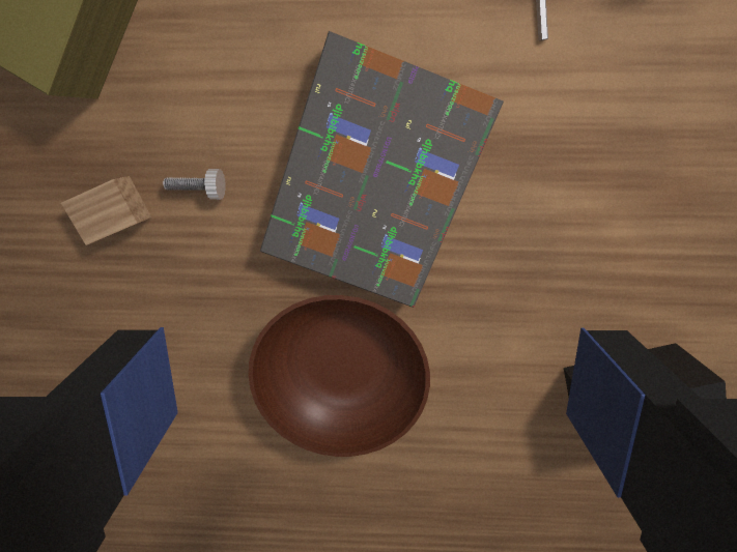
Input: Let me check the distance from point (639, 4) to the box seen at (376, 170).
Output: Best guess: 17.6cm.
Input: Let me check the distance from the block seen at (106, 209) to the bolt seen at (208, 183).
Output: Best guess: 7.0cm.
Input: Let me check the distance from point (701, 189) to the bowl seen at (339, 375).
Output: Best guess: 26.9cm.
Input: Let me check the distance from point (569, 184) to point (203, 135).
Output: Best guess: 23.6cm.
Input: Let me check the distance from point (173, 425) to point (573, 517).
Output: Best guess: 32.7cm.
Input: Estimate depth: the bolt seen at (208, 183).
Output: It's about 29.7cm away.
Input: What's the depth of the box seen at (376, 170) in this frame?
Output: The camera is 28.4cm from the box seen at (376, 170).
Input: What's the distance from my viewpoint to the bowl seen at (339, 375)?
Output: Its depth is about 35.2cm.
